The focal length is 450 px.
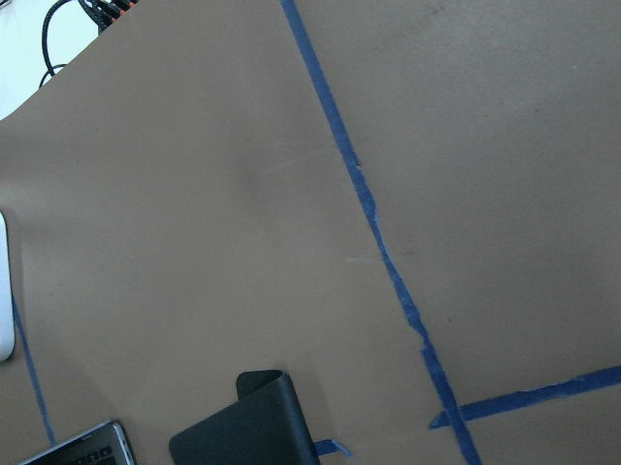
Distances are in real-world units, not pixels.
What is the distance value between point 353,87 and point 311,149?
53 millimetres

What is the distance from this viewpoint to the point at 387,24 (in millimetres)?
305

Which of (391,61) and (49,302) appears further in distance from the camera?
(49,302)

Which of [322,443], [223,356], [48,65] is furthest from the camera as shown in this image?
[48,65]

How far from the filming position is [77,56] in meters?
0.433

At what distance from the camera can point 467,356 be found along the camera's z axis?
0.941 ft

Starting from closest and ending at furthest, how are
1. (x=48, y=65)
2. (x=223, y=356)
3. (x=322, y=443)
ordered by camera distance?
1. (x=322, y=443)
2. (x=223, y=356)
3. (x=48, y=65)

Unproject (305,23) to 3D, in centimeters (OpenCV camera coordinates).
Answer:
(-0.5, -15.3, 33.1)

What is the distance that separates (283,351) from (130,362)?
0.531 ft

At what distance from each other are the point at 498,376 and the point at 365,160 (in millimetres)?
164

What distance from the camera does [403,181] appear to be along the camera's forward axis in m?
0.303

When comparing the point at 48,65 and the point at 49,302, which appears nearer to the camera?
the point at 49,302

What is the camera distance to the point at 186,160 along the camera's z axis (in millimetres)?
379

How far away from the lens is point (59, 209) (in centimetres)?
44.8

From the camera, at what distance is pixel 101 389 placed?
42.6 centimetres

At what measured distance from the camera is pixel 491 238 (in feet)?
0.918

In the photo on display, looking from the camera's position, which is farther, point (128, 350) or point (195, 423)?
point (128, 350)

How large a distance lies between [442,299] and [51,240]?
1.264 feet

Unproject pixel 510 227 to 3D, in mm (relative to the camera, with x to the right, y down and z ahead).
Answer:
(122, -2, 275)

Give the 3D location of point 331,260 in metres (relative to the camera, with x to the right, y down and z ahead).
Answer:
(0.014, 0.021, 0.325)

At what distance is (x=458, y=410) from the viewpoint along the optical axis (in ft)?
0.949

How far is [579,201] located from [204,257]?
0.273 meters

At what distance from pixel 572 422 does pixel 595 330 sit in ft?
0.185
